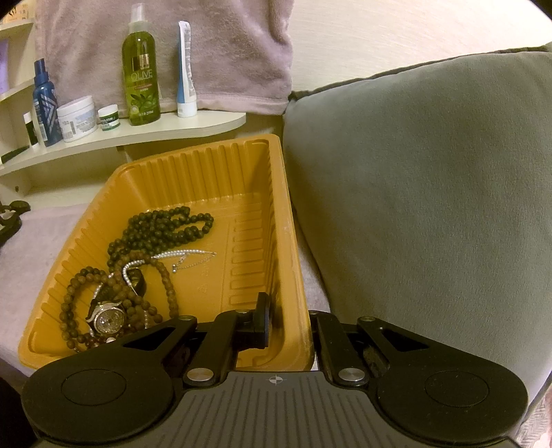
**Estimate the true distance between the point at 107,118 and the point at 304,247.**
Approx. 32 cm.

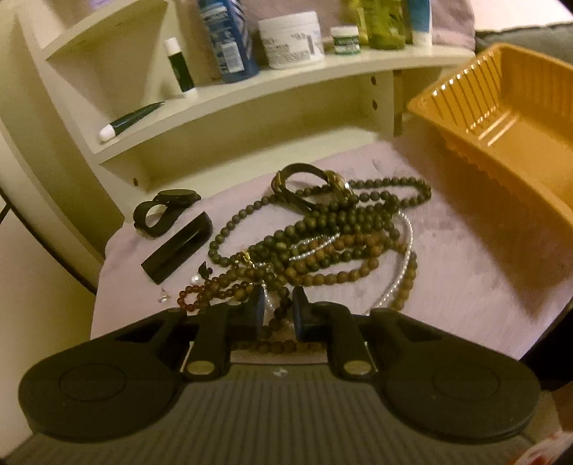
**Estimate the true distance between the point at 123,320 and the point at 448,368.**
Approx. 22 cm.

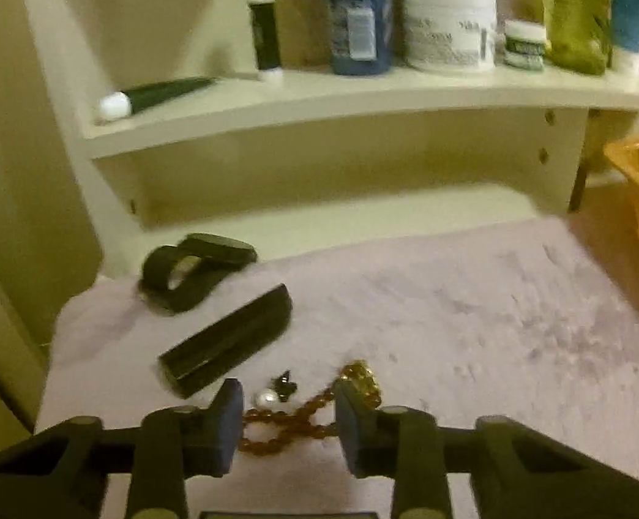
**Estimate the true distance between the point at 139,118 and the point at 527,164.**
Approx. 30 cm.

